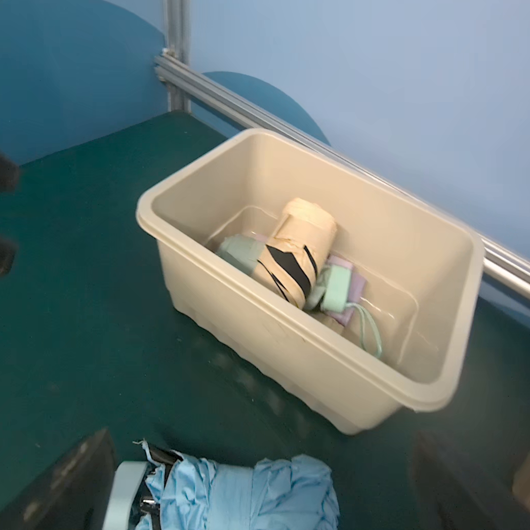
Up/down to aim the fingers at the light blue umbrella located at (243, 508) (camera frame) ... down
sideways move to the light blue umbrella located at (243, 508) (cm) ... left: 1.1
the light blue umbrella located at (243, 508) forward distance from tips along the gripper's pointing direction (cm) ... 9.0
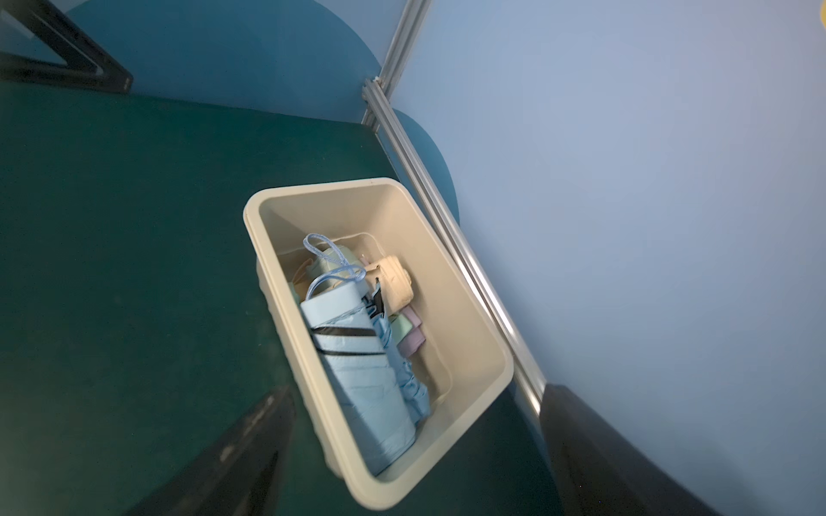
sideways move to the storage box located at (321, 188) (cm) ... left: 11.2
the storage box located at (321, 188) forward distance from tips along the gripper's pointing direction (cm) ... 27.7
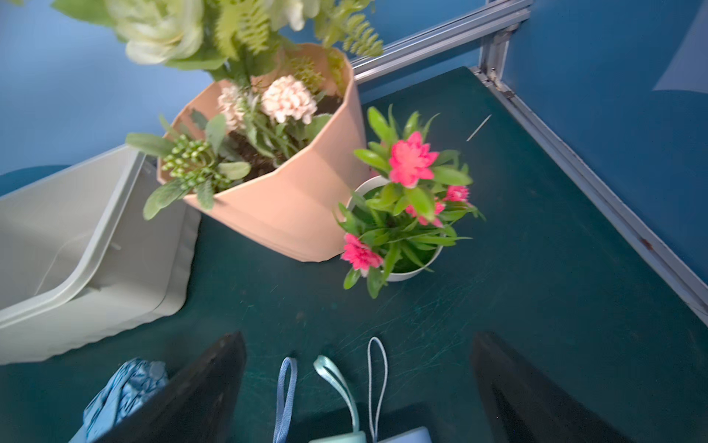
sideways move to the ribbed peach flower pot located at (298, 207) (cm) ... left: 5.1
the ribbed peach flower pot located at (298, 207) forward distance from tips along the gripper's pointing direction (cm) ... 13.7
